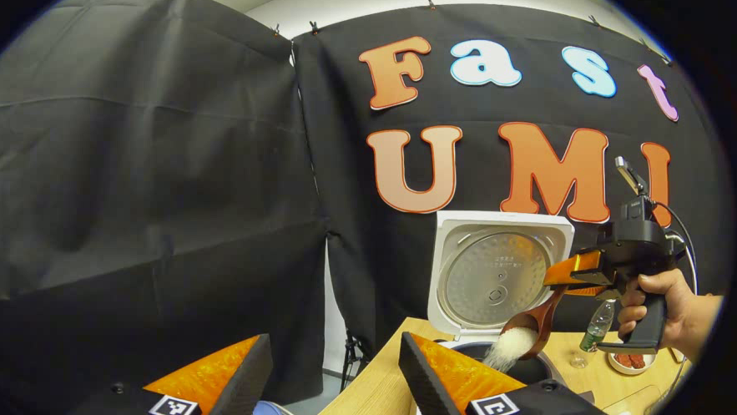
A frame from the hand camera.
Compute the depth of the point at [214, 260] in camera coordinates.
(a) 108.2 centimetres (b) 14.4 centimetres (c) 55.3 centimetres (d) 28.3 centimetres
c
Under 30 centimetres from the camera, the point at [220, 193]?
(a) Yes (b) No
b
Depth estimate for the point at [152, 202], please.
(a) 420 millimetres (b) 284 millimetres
a
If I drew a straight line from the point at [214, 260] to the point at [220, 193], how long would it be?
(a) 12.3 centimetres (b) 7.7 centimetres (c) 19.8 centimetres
c
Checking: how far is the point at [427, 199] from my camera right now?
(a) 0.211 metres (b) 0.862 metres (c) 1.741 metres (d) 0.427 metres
b
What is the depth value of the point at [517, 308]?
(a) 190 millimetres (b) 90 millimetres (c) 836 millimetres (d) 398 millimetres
d
